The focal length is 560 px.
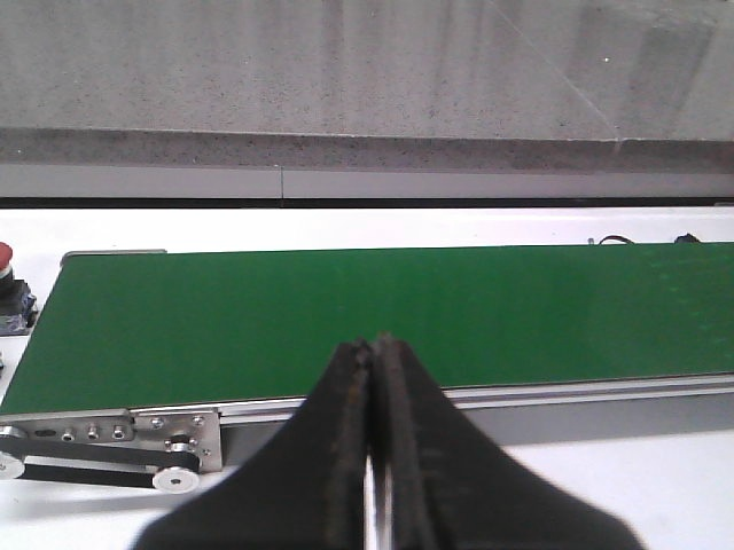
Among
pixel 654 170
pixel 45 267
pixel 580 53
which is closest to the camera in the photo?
pixel 45 267

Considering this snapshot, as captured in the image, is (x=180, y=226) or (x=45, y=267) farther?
(x=180, y=226)

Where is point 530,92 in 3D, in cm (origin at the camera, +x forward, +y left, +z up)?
(71.0, -20.4, 19.8)

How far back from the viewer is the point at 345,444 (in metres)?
0.075

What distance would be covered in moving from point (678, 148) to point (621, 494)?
41.0 cm

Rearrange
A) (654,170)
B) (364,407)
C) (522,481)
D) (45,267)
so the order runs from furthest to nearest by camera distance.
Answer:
(654,170) > (45,267) > (364,407) > (522,481)

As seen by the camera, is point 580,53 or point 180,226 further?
point 580,53

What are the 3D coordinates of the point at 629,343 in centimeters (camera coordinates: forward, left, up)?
(41.2, -19.0, -6.8)

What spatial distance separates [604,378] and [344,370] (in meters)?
0.339

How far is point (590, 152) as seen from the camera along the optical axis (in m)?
0.627

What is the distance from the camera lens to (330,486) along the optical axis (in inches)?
2.54

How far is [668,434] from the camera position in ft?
1.427

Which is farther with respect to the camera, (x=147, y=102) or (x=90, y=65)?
(x=90, y=65)

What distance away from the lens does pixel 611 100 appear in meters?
0.703

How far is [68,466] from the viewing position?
0.341 m

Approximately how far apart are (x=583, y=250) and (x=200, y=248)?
36.7 cm

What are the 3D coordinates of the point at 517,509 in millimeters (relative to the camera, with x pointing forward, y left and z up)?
(60, -16, -28)

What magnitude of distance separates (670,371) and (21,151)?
1.987 feet

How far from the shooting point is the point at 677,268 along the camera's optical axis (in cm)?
48.4

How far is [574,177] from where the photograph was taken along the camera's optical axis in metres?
0.655

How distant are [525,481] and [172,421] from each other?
1.067ft

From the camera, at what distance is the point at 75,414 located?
1.097 feet

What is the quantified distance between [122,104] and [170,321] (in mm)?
307
